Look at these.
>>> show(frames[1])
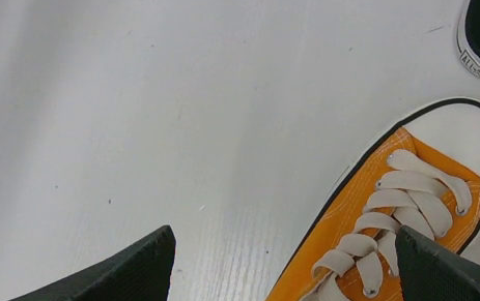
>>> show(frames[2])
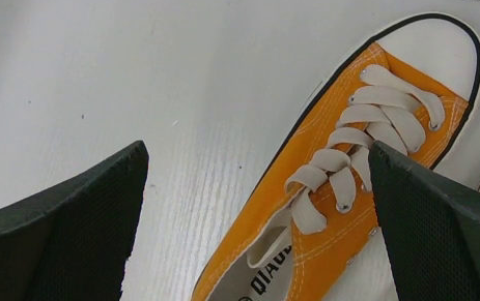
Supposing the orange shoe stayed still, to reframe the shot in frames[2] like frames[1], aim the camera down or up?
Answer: Up.
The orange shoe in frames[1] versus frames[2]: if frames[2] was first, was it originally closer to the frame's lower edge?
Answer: No.
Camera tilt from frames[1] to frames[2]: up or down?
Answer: Down.
